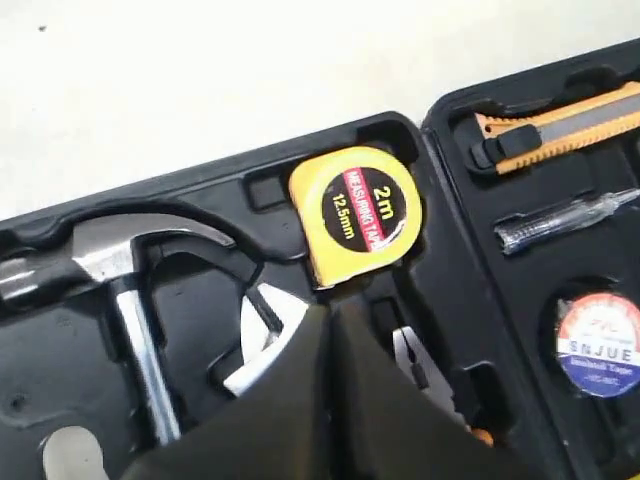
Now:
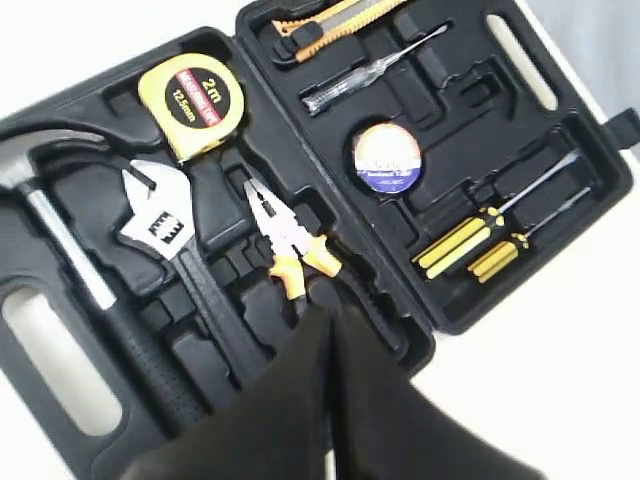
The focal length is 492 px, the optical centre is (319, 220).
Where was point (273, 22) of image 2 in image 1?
[476, 115]
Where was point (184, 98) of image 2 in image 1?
[346, 206]
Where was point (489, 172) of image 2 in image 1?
out of view
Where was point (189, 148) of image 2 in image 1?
[336, 274]
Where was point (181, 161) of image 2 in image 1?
[321, 288]
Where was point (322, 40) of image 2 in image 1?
[537, 152]
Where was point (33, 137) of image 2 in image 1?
[147, 221]
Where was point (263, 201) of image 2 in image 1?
[414, 363]
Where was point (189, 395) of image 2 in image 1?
out of view
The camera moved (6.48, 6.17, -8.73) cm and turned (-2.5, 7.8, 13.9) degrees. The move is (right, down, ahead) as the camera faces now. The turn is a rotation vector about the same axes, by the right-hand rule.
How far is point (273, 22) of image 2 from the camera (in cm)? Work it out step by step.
Same point in image 1: (476, 115)
Lens distortion: small
Without the rotation = (476, 115) rotated by (2.5, -7.8, -13.9) degrees = (375, 70)
Parallax in x = 375 - 273 = 102 px
Pixels from centre = 375 - 319 = 56 px
Depth = (focal length × move right - pixels from centre × move ahead) / parallax = (492 × 6.48 - 56 × (-8.73)) / 102 = (3188.16 - (-488.88)) / 102 = 3677.04 / 102 = 36.0 cm
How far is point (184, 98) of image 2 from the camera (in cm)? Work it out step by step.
Same point in image 1: (346, 206)
Lens distortion: small
Without the rotation = (346, 206) rotated by (2.5, -7.8, -13.9) degrees = (273, 187)
Parallax in x = 273 - 184 = 89 px
Pixels from centre = 273 - 319 = -46 px
Depth = (focal length × move right - pixels from centre × move ahead) / parallax = (492 × 6.48 - (-46) × (-8.73)) / 89 = (3188.16 - 401.58) / 89 = 2786.58 / 89 = 31.3 cm
